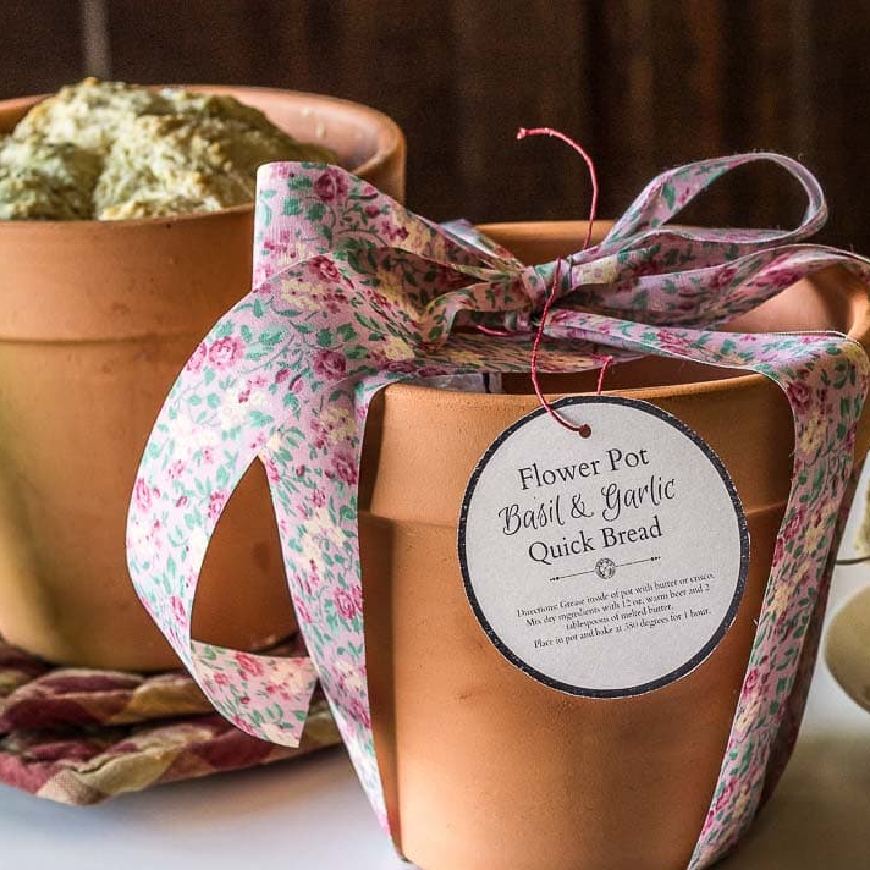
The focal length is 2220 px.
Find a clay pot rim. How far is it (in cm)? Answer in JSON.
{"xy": [655, 392], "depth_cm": 51.2}
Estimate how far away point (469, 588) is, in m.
0.521
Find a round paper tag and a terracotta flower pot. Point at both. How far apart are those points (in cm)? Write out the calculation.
Round paper tag: pixel (604, 548), depth: about 51.7 cm
Terracotta flower pot: pixel (521, 732), depth: about 53.8 cm
Difference in the image plane: about 4.9 cm
Depth difference = 53.8 - 51.7 = 2.1 cm
Straight-line distance = sqrt(difference in the image plane^2 + depth difference^2) = sqrt(4.9^2 + 2.1^2) = 5.3 cm
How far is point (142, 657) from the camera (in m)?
0.686
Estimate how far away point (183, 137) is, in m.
0.665
